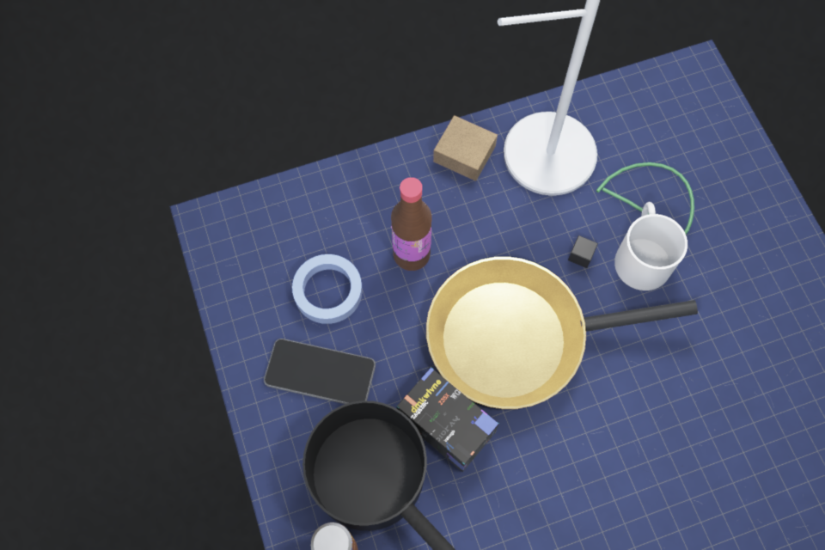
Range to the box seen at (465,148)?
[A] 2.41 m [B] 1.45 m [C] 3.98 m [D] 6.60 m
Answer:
[B]
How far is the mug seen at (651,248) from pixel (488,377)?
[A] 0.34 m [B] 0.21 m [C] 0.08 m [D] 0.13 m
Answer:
[A]
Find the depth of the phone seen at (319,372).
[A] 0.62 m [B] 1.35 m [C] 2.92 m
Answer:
[B]
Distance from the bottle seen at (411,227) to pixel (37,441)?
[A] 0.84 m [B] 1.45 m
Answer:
[B]
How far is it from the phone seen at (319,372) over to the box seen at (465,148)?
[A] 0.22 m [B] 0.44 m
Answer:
[B]
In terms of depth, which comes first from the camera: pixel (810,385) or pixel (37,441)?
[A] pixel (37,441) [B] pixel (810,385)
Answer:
[B]
